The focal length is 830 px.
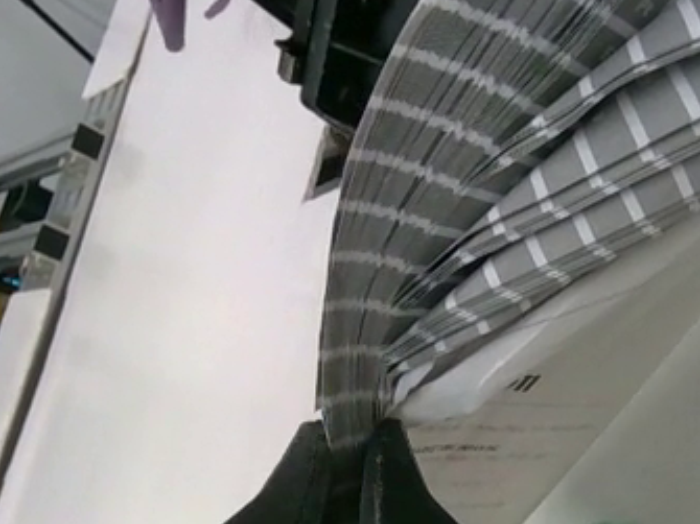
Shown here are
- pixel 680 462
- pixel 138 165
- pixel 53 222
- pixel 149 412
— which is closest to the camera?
pixel 680 462

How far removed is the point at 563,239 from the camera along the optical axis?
0.138 m

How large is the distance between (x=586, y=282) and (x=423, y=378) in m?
0.033

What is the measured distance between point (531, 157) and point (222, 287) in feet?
1.539

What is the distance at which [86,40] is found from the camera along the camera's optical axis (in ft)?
4.123

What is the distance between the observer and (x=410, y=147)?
0.129 meters

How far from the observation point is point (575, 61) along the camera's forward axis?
13.2 centimetres

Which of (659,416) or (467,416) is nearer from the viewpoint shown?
(467,416)

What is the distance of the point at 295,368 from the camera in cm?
49.5

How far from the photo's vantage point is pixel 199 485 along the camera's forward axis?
20.53 inches

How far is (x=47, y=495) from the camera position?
0.671 metres

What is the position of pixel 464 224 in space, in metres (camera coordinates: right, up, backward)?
(0.019, 0.006, -0.138)

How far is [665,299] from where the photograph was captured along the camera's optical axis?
0.503 ft

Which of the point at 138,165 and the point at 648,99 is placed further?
the point at 138,165

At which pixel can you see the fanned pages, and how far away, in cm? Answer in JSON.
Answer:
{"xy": [550, 80], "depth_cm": 13.3}

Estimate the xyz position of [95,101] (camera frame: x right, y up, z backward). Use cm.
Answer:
(-25.5, 16.0, -85.6)

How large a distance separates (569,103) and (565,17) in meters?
0.013

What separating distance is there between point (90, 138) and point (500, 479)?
2.333 ft
